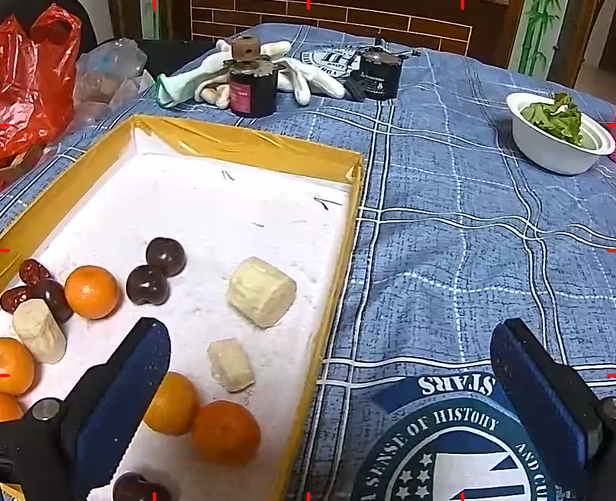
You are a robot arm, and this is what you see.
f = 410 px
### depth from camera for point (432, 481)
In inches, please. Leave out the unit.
7.2

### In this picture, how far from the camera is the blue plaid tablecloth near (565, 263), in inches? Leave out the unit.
12.1

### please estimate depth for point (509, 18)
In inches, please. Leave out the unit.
39.2

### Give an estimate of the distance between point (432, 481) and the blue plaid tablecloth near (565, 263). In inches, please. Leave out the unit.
9.0

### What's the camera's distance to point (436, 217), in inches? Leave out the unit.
13.1

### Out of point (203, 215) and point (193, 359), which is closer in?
point (193, 359)

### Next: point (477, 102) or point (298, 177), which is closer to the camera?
point (298, 177)

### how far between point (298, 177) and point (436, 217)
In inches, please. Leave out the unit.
4.9

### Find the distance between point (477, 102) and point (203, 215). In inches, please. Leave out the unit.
16.7

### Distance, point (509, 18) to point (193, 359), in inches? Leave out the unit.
50.6

